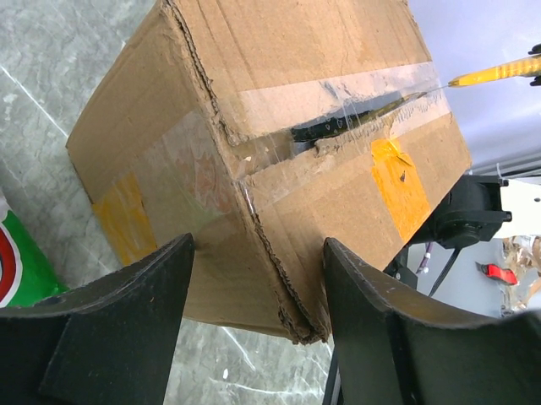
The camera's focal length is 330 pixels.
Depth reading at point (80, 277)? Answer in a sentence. It's 238mm away.
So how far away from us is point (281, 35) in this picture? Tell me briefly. 154mm.
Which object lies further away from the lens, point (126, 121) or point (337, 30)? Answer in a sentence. I think point (337, 30).
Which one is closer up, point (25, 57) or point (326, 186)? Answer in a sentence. That's point (326, 186).
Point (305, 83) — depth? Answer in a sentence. The depth is 159mm.
